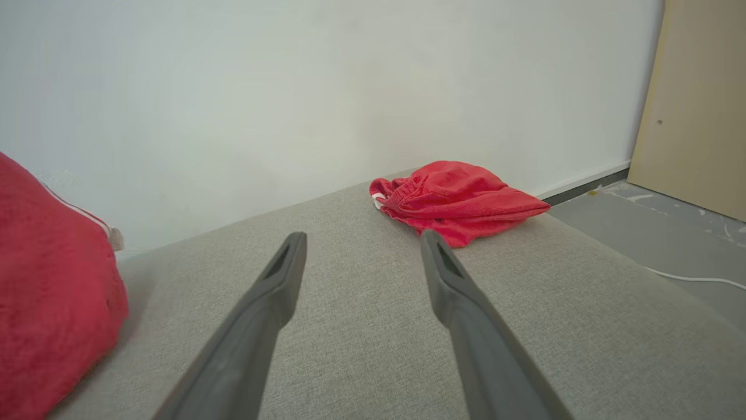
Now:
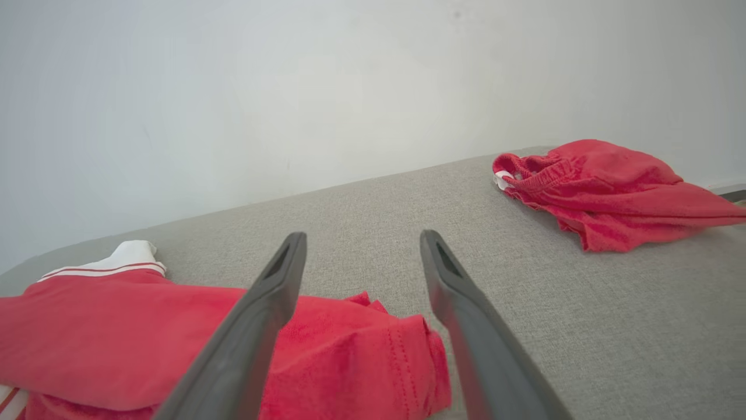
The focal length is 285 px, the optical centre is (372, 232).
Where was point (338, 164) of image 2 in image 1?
[244, 200]
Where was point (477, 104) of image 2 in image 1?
[366, 135]
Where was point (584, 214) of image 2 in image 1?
[433, 222]
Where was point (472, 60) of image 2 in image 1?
[355, 98]
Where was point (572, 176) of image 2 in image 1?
[416, 193]
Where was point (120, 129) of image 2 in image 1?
out of view
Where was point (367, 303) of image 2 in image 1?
hidden
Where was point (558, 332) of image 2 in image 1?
[409, 319]
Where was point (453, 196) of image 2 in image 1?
[340, 219]
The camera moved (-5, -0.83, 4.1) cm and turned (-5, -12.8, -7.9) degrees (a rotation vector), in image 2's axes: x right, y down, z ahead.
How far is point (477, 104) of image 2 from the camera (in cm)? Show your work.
Match in image 1: (366, 135)
Lens distortion: small
Corrected for the turn = (366, 135) rotated by (5, 12.8, 7.9) degrees = (447, 108)
Shift in x = 447 − 477 = -30 px
Pixels from centre = 447 − 372 = 75 px
Depth = (focal length × move right − pixels from centre × move ahead) / shift = (285 × (-5) − 75 × 4.1) / (-30) = (-1425 − 307.5) / (-30) = -1732.5 / (-30) = 57.8 cm
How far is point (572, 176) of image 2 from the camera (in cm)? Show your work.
Match in image 1: (416, 193)
Lens distortion: small
Corrected for the turn = (416, 193) rotated by (5, 12.8, 7.9) degrees = (493, 175)
Shift in x = 493 − 572 = -79 px
Pixels from centre = 493 − 372 = 121 px
Depth = (focal length × move right − pixels from centre × move ahead) / shift = (285 × (-5) − 121 × 4.1) / (-79) = (-1425 − 496.1) / (-79) = -1921.1 / (-79) = 24.3 cm
